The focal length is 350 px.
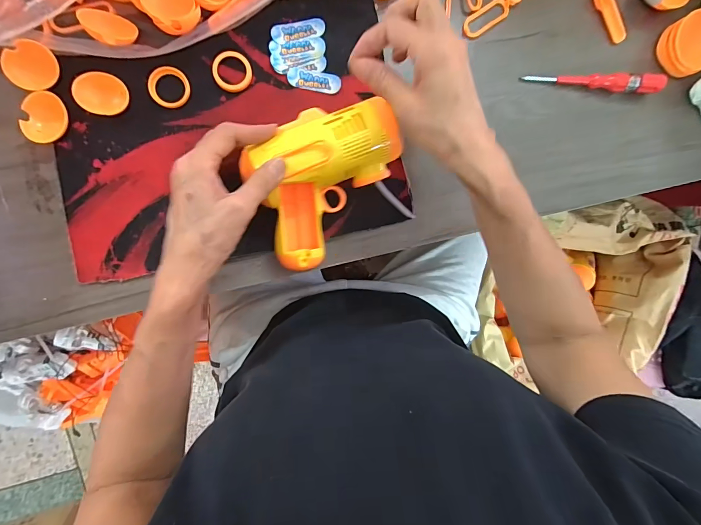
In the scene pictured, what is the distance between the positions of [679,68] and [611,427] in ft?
1.293

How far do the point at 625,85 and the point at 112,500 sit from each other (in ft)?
1.985

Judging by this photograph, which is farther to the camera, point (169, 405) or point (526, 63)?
point (526, 63)

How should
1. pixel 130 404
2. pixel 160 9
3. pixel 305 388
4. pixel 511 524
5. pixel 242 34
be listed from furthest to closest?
pixel 242 34 > pixel 160 9 > pixel 130 404 > pixel 305 388 > pixel 511 524

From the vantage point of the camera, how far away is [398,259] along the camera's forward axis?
54.9 cm

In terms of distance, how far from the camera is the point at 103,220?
324 mm

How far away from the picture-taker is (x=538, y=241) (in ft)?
0.920

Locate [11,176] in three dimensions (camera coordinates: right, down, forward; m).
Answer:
(-0.304, -0.077, 0.313)

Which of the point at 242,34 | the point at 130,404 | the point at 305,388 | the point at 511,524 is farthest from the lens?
the point at 242,34

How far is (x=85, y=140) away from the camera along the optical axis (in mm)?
318

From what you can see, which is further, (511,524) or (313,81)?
(313,81)

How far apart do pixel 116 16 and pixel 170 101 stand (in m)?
0.076

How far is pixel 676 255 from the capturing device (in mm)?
608

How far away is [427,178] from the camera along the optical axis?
0.359 m

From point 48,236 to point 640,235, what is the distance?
83.9cm

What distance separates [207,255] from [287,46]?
0.223 metres

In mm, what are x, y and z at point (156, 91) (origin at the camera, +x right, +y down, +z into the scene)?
(-178, -158, 321)

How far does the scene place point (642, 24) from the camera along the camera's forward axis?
1.248 ft

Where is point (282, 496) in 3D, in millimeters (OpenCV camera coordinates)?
(-34, 118, 176)

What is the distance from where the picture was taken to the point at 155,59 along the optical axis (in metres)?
0.317

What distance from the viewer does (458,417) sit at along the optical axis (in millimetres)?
210

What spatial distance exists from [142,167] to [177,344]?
173mm

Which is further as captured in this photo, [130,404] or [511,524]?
[130,404]
